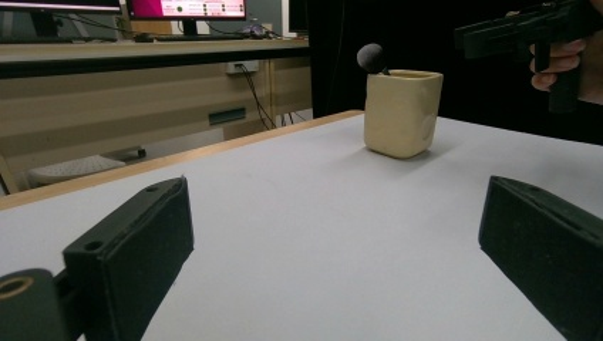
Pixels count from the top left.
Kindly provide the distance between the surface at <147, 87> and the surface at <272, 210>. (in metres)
1.258 m
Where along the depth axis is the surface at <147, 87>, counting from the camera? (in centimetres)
131.9 cm
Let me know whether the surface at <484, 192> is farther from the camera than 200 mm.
yes
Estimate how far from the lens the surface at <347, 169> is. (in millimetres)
399 mm
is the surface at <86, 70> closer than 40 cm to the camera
no
